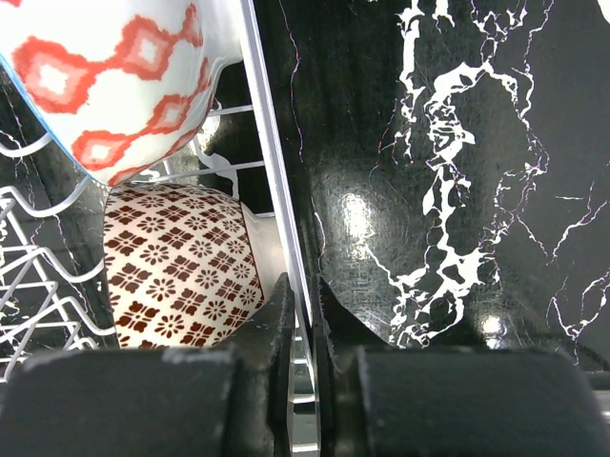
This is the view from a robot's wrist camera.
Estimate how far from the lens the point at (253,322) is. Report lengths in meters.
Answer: roughly 0.094 m
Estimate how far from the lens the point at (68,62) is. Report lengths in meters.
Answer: roughly 0.090 m
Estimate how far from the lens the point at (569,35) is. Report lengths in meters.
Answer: roughly 0.183 m
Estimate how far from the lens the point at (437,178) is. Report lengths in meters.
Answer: roughly 0.219 m
